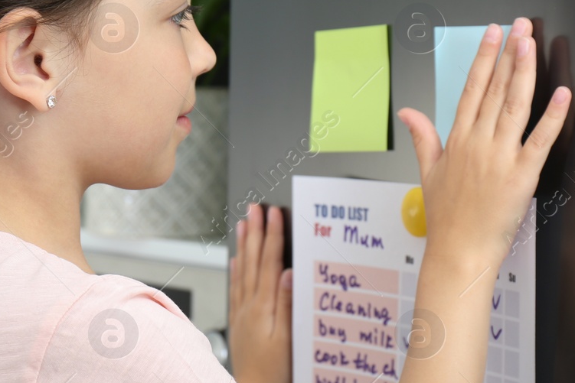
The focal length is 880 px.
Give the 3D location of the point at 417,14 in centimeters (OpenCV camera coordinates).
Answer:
(10, -13, 67)

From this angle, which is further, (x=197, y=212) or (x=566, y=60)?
(x=197, y=212)

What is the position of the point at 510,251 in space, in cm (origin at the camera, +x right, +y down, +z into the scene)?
(16, 4, 62)

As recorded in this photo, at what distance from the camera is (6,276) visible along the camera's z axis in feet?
1.83

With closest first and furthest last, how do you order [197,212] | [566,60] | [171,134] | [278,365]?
[566,60] → [171,134] → [278,365] → [197,212]

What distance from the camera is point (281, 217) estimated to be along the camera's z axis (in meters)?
0.82

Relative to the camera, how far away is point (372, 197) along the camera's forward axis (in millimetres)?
719

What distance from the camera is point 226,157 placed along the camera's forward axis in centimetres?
126

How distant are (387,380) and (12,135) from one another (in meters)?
0.35

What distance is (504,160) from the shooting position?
59 cm

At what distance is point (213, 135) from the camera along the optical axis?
4.04 feet

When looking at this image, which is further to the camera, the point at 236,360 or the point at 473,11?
the point at 236,360

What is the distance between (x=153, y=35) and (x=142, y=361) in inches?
9.4

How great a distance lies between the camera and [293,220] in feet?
2.62

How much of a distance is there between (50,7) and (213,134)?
2.11 feet

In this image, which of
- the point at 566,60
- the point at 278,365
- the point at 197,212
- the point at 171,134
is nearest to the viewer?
the point at 566,60

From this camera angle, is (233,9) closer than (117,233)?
Yes

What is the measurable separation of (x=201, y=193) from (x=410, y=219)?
595 mm

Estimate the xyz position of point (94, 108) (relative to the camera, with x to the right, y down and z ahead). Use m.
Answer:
(-0.14, -0.06, 0.63)

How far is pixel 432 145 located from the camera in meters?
0.65

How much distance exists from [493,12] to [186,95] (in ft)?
0.77

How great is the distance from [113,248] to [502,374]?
74 centimetres

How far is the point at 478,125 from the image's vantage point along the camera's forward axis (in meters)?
0.61
